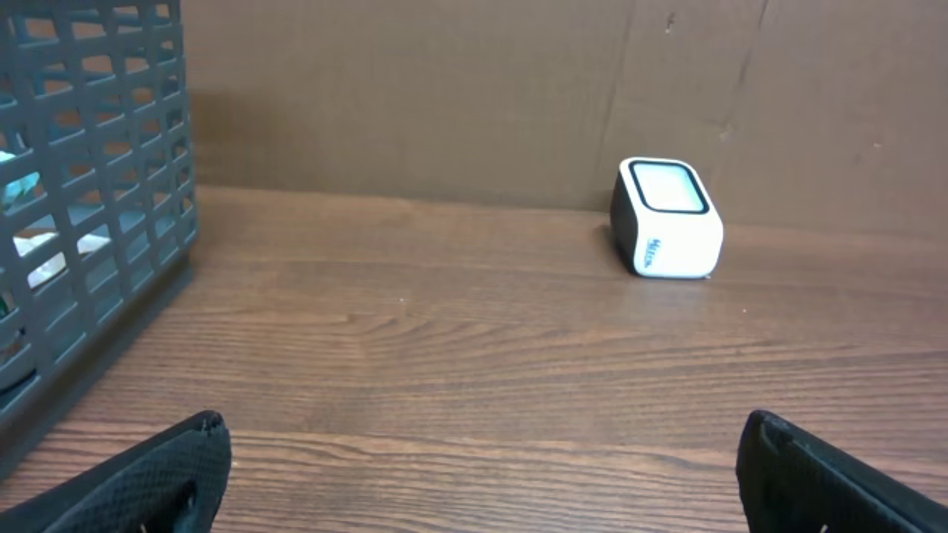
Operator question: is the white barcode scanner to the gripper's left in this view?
No.

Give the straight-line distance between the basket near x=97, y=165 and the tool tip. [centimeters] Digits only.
29.3

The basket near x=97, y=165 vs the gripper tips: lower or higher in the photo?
Higher.

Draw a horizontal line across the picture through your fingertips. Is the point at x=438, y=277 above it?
Yes.

